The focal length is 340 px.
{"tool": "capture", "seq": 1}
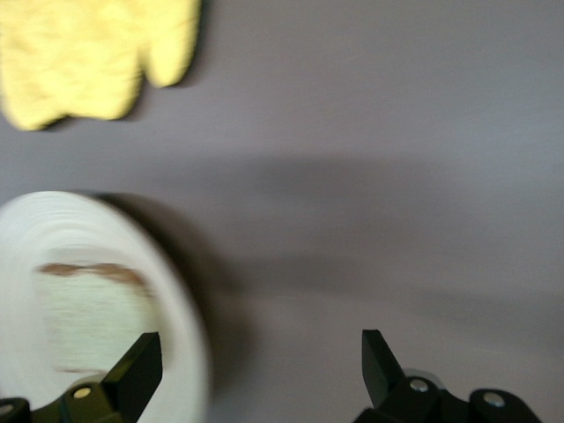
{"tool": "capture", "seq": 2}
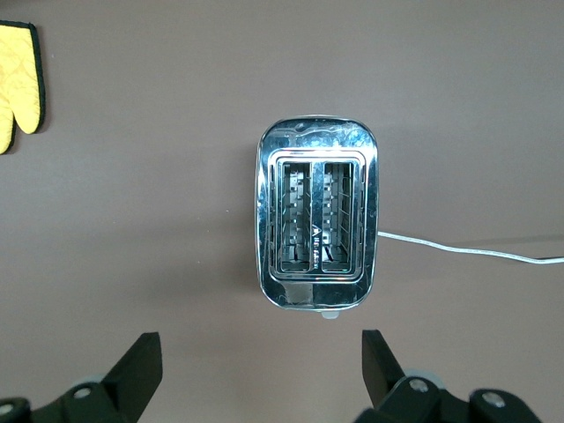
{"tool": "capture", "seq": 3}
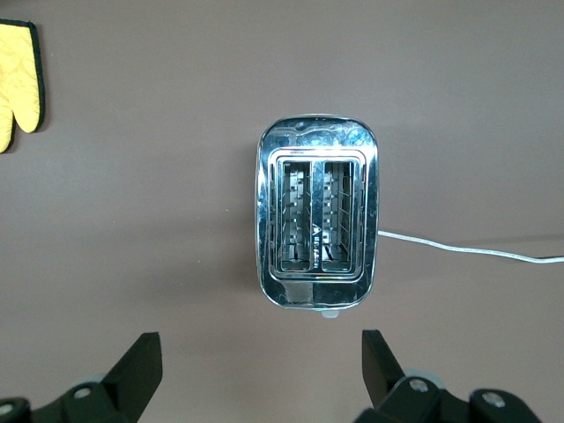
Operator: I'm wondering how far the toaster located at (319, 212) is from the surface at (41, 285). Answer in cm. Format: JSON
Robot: {"estimate_cm": 55.3}
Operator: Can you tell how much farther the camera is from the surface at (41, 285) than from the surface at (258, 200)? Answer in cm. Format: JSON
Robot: {"estimate_cm": 20.5}
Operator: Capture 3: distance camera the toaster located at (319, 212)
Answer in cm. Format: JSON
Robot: {"estimate_cm": 41.8}
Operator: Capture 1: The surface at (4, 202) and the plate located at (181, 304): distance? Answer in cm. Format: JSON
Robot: {"estimate_cm": 27.2}
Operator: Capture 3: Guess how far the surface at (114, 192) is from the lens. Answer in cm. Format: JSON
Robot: {"estimate_cm": 60.5}
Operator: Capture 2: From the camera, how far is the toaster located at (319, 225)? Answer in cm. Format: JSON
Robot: {"estimate_cm": 42.1}
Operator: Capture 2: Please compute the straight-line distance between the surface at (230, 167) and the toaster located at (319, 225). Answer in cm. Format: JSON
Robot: {"estimate_cm": 23.9}
